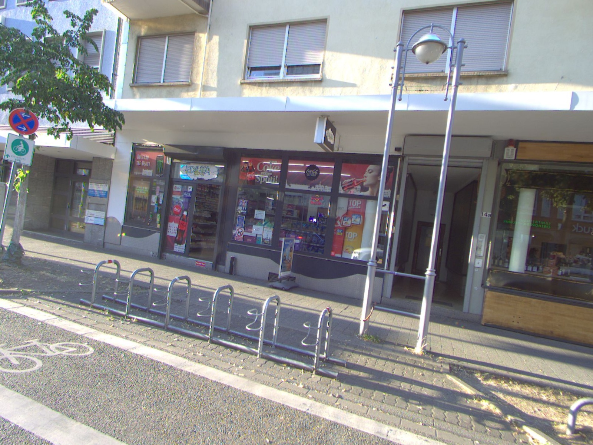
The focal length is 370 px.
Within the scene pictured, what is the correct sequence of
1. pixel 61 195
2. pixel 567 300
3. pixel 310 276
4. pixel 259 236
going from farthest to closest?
pixel 61 195
pixel 259 236
pixel 310 276
pixel 567 300

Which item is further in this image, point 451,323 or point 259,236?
point 259,236

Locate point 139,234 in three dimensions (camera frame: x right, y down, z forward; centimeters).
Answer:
(-475, 34, 1085)

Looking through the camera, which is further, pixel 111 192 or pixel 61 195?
pixel 61 195

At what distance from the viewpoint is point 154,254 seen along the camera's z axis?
10629mm

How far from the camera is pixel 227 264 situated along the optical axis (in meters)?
9.74

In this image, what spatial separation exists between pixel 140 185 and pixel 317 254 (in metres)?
5.76

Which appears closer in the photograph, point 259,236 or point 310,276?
point 310,276

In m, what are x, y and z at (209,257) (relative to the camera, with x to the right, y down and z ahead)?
(-2.71, 1.05, 11.18)

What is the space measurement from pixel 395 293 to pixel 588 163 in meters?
4.55

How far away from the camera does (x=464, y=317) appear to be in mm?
7724

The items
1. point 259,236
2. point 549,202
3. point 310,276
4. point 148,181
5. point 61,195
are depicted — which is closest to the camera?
point 310,276

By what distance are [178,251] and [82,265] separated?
8.70 ft

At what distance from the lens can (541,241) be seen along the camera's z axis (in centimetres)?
1598

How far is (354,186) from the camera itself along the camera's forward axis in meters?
8.67

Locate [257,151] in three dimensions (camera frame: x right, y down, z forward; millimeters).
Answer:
(-1050, -1788, 9584)

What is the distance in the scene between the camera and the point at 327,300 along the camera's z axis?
8.06 metres

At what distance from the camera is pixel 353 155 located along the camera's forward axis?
873 cm

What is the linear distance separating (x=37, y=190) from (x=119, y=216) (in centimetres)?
446

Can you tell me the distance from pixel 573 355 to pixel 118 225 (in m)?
11.5

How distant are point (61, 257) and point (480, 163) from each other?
395 inches

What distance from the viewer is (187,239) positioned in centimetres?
1028

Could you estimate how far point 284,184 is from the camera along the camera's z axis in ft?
30.5
